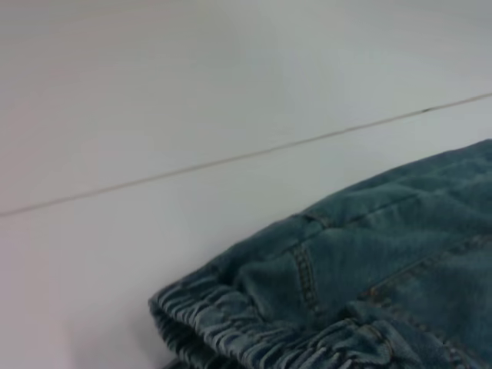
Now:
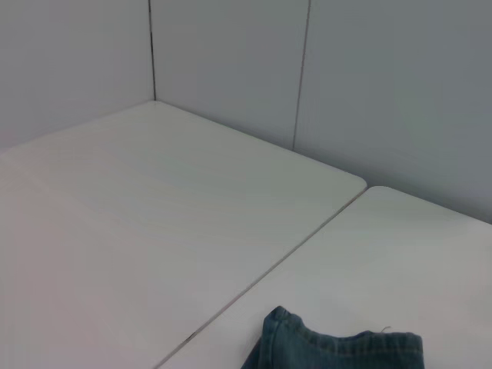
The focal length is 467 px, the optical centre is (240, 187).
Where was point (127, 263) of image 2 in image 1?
[367, 58]
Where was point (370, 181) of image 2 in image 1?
out of view
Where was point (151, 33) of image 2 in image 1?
out of view
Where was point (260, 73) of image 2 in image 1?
out of view
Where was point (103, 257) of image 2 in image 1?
[344, 49]
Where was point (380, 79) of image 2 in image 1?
out of view
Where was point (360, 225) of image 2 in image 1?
out of view
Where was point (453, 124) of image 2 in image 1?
out of view
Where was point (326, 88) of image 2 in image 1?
out of view
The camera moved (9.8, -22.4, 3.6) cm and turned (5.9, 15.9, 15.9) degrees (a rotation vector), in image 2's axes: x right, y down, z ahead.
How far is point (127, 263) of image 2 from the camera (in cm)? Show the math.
Match in image 1: (367, 58)
Lens distortion: small
Without the rotation = (367, 58) rotated by (-5.9, -15.9, -15.9) degrees = (203, 100)
Disparity in y = 100 − 263 = -163 px
Pixels from centre = 100 − 187 = -87 px
Depth = (focal length × move down − pixels from centre × move ahead) ÷ disparity = (467 × (-22.4) − (-87) × 3.6) ÷ (-163) = (-10460.8 − (-313.2)) ÷ (-163) = -10147.6 ÷ (-163) = 62.3 cm
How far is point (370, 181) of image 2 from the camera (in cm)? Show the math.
Match in image 1: out of view, so can't triangulate
Depth ≈ 90.8 cm
